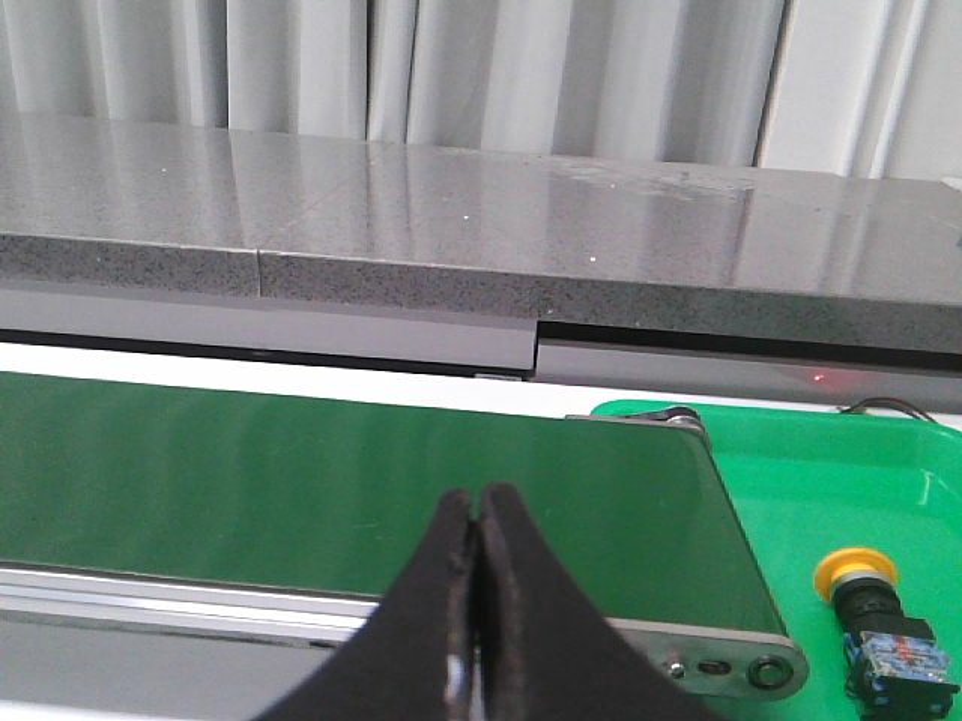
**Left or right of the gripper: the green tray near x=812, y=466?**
That's right.

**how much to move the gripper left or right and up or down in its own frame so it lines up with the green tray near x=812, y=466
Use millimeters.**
The in-plane displacement from the gripper axis to the green tray near x=812, y=466 amounts to 221 millimeters to the right and 183 millimeters down.

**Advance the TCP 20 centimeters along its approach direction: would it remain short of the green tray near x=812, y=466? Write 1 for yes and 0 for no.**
1

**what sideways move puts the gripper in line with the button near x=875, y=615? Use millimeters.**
176 millimeters to the right to line up with the button near x=875, y=615.

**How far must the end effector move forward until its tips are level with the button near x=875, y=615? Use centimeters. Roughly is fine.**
Approx. 18 centimeters.

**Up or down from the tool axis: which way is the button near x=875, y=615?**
In gripper coordinates, pointing straight at the button near x=875, y=615 requires the gripper to move down.

